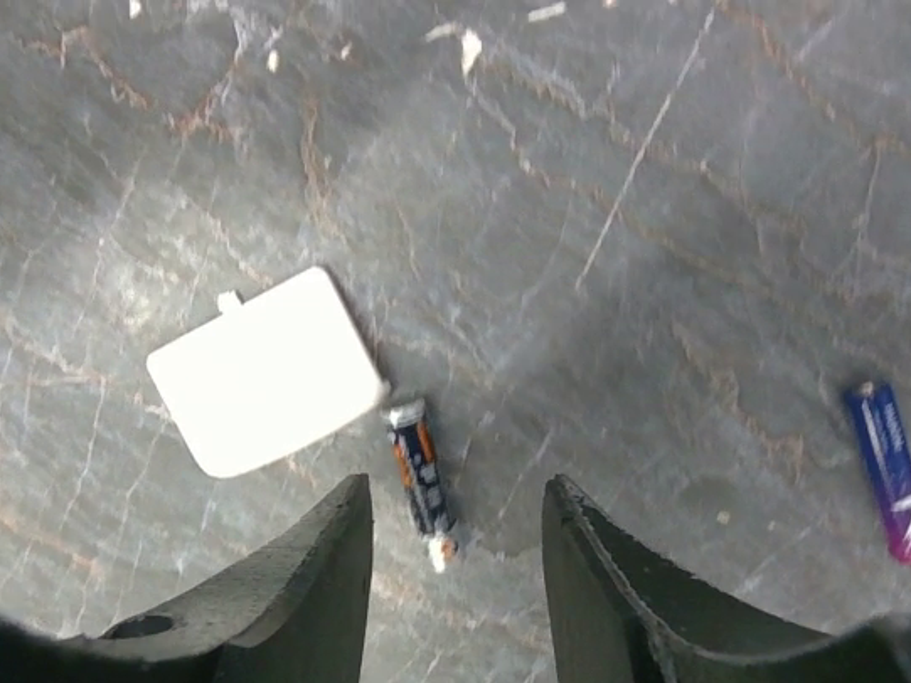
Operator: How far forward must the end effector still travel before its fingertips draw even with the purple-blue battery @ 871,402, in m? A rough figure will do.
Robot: 0.02 metres
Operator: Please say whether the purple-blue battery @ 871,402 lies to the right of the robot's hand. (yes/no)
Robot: yes
